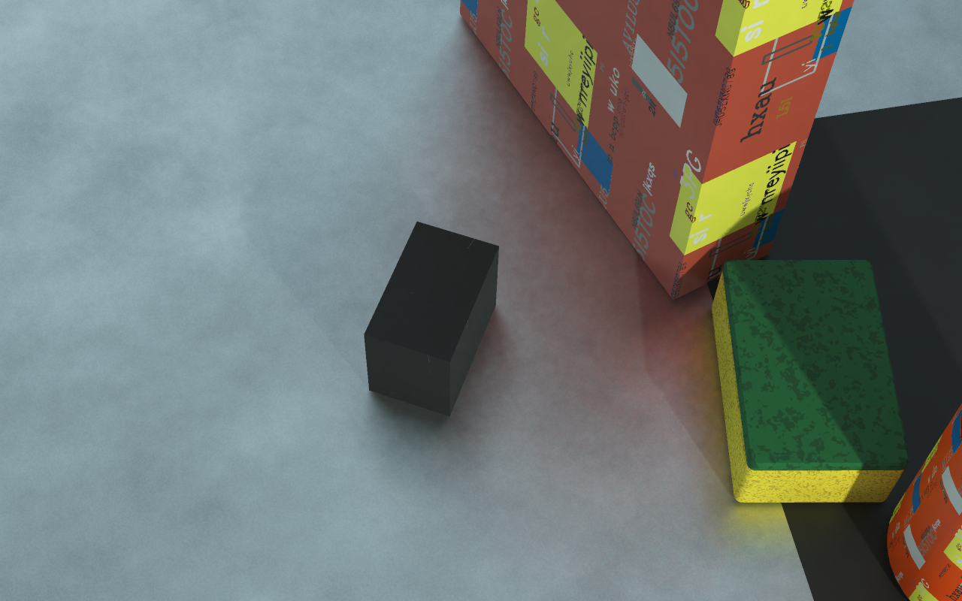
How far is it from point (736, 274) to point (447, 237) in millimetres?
126

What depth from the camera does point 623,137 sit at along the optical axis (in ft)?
2.07

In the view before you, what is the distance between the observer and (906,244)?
0.68 m

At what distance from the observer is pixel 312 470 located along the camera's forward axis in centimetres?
60.7

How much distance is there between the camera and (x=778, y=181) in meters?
0.62

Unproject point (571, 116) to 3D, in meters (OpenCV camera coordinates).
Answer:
(0.043, -0.087, 0.674)

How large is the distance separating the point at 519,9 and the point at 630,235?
0.12 metres

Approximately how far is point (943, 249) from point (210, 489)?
0.36 m

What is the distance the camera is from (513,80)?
72.1cm

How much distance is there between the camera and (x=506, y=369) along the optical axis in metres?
0.64

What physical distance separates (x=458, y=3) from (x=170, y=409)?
274 millimetres

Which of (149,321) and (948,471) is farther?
(149,321)

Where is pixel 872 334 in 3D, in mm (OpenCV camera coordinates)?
(166, 14, 605)

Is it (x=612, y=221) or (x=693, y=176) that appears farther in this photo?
(x=612, y=221)

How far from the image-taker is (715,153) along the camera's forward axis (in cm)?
56.8

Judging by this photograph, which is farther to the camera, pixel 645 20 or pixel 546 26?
pixel 546 26

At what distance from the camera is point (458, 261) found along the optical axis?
0.61 m
